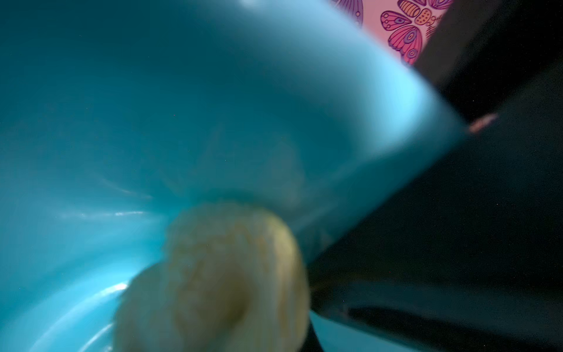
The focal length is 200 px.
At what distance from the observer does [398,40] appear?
531 mm

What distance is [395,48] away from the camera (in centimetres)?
54.4

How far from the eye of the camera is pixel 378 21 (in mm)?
526

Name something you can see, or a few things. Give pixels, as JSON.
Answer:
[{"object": "bunched pale yellow cloth", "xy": [219, 274]}, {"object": "bucket", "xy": [152, 122]}]

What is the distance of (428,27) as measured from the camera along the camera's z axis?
1.628 ft

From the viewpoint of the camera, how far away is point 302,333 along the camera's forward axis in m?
0.073
